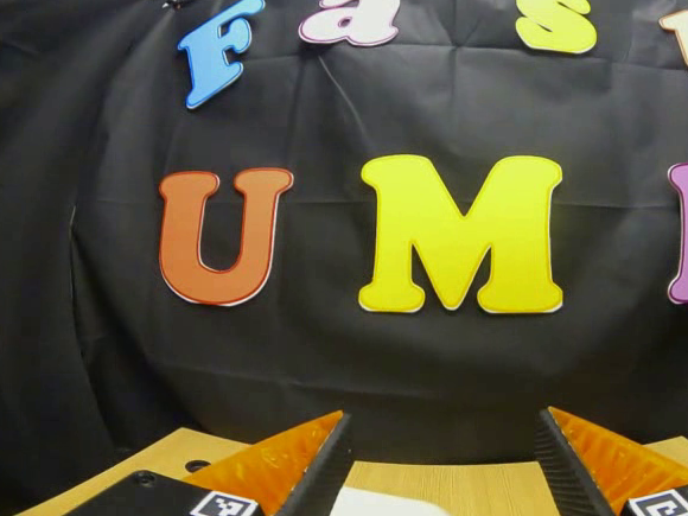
Of the spot at <671, 288> and the spot at <511, 457>, the more distant from the viewpoint is the spot at <511, 457>.
Of the spot at <610, 278> and the spot at <236, 399>, the more distant from the viewpoint is the spot at <236, 399>.
Looking through the camera, the spot at <622, 234> is about 50.1 cm away.
The z-distance from the camera to the spot at <460, 475> is 53.0 cm.
